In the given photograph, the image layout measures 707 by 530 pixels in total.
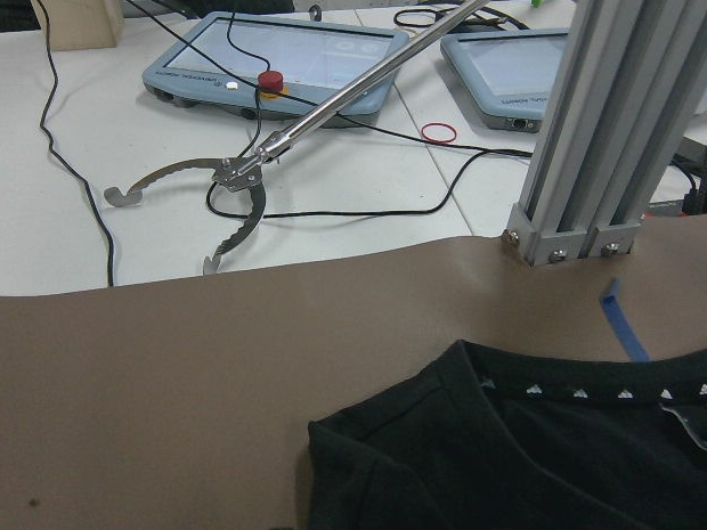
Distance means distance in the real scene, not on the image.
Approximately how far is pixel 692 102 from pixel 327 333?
203mm

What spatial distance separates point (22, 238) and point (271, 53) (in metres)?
0.384

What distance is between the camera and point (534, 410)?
236 mm

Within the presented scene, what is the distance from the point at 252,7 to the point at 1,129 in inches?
18.42

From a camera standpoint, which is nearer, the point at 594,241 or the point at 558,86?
the point at 558,86

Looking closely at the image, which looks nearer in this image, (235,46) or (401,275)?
(401,275)

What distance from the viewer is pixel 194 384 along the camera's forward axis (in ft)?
0.818

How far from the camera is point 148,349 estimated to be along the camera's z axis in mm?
263

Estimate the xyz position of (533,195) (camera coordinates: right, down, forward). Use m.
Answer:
(0.098, -0.038, 0.290)

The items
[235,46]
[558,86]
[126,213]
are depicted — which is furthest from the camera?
[235,46]

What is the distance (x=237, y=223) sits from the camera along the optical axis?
49.5 cm

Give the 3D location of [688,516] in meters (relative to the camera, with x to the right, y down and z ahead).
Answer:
(0.130, 0.098, 0.203)

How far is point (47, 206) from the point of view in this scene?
1.674 feet

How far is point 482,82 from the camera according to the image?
633 millimetres

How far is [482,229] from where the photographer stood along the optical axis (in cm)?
49.3

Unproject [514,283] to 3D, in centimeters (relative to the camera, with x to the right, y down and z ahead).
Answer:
(8.9, 1.0, 29.3)

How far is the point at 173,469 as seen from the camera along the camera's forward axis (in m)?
0.220

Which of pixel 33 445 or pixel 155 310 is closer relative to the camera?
pixel 33 445

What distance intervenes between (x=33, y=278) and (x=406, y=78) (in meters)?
0.504

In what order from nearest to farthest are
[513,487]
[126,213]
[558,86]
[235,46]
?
[513,487] → [558,86] → [126,213] → [235,46]

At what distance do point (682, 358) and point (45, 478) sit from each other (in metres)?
0.291

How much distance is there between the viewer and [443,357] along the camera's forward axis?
0.815 feet
